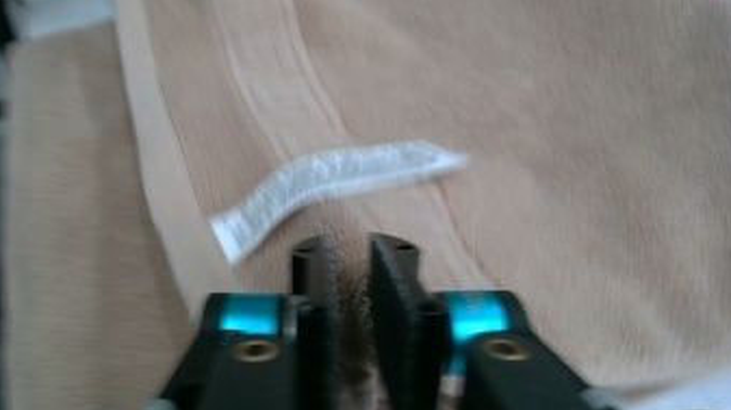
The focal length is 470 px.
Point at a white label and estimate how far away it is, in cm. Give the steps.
Pixel: (335, 174)
Edges: (216, 231), (428, 143)
Size in the image = √((428 − 216)² + (231 − 143)²) = 230 px
True size ≈ 8.9 cm
Depth = focal length × true size ÷ size in the image = 470 × 8.9 ÷ 230 = 18.2 cm
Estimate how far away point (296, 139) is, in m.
0.18
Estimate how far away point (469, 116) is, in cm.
19.4
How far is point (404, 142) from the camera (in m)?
0.18
